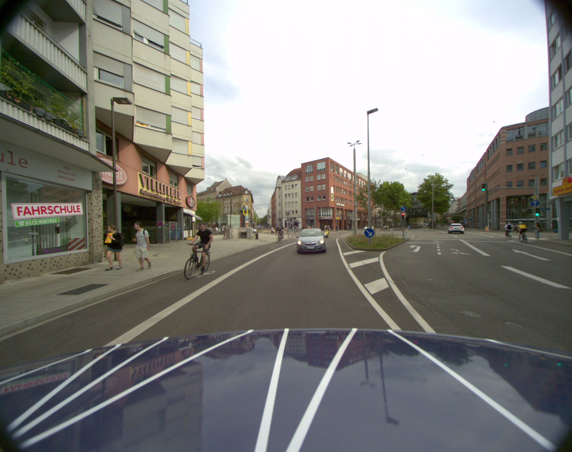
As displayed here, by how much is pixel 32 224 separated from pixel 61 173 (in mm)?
1917

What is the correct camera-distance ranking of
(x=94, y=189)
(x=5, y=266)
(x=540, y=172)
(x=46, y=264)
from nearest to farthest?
1. (x=5, y=266)
2. (x=46, y=264)
3. (x=94, y=189)
4. (x=540, y=172)

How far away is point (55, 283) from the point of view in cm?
593

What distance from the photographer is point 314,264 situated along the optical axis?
8771 millimetres

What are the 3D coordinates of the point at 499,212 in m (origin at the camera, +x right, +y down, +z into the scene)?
(48.32, -3.51, 45.64)

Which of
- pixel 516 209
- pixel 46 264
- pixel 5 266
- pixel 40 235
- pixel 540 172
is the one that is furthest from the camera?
pixel 516 209

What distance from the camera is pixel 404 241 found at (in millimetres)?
18856

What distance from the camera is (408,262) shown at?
890cm

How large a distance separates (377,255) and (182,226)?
19.2 metres

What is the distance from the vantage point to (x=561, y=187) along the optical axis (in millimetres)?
16650

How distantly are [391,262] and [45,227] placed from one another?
41.5ft

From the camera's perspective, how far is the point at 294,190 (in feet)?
225

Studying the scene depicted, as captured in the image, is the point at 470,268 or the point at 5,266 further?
the point at 470,268

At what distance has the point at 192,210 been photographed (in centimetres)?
2475

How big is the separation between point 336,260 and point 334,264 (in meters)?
0.96

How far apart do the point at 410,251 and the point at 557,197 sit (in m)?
17.3

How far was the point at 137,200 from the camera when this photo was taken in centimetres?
1539

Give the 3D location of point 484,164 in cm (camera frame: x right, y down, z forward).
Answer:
(5381, -1748, 5479)

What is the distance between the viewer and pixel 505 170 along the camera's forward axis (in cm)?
3897

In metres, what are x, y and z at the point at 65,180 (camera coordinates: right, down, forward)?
(-7.72, -1.66, 7.00)

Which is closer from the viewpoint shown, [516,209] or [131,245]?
[131,245]

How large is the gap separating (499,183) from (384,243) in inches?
1798

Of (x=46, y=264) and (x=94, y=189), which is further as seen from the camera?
(x=94, y=189)
